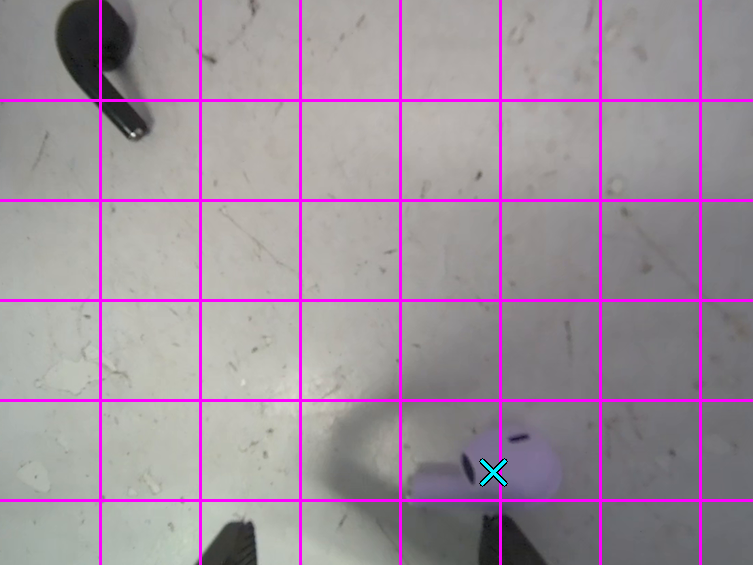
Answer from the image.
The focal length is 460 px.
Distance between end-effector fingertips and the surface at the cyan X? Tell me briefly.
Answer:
Roughly 3.1 centimeters.
